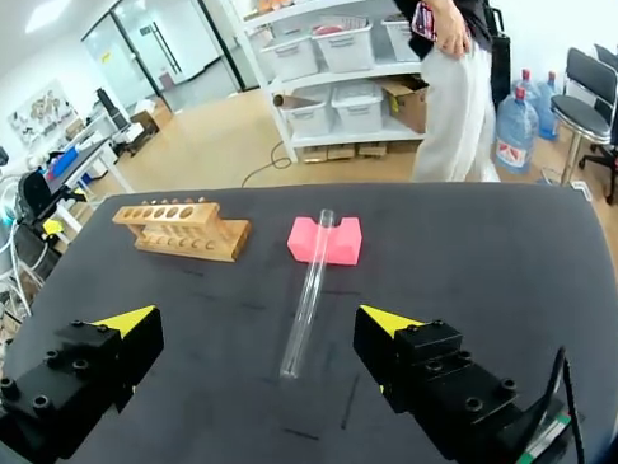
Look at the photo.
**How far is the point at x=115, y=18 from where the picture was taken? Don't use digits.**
Two hundred forty-five centimetres.

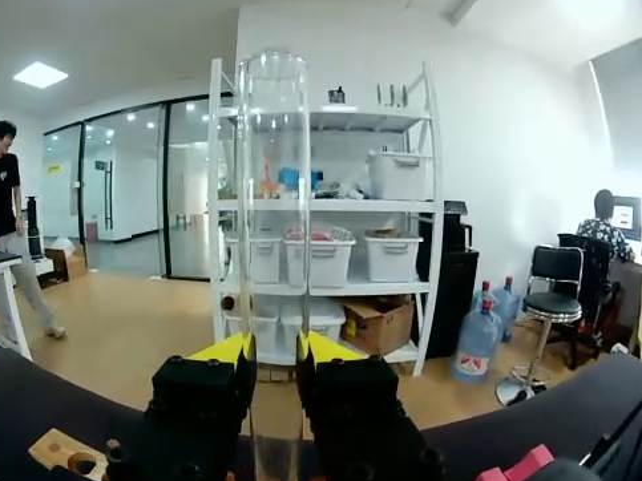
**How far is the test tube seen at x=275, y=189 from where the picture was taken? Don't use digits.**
Ten centimetres.

